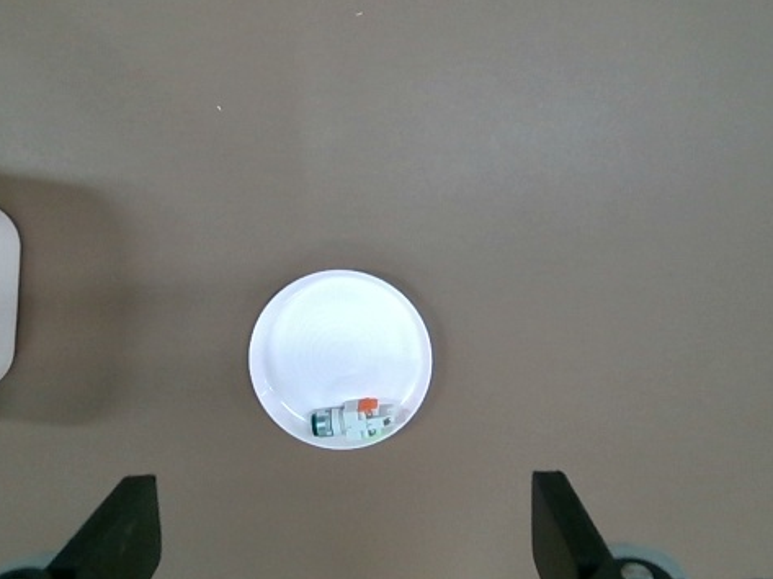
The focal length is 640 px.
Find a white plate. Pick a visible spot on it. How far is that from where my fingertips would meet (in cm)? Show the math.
Where the fingertips would meet: at (346, 484), depth ≈ 16.4 cm
White plate: at (339, 337), depth ≈ 64.1 cm
Forward = object depth - fingertip depth = 64.1 - 16.4 = 47.7 cm
Right of the fingertips ≈ -3.9 cm
Down from the fingertips ≈ 2.4 cm
Distance = √(forward² + right² + down²) = √(47.7² + (-3.9)² + 2.4²) = 47.9 cm
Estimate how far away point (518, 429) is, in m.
0.654
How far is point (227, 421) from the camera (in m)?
0.662
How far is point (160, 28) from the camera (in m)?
0.625
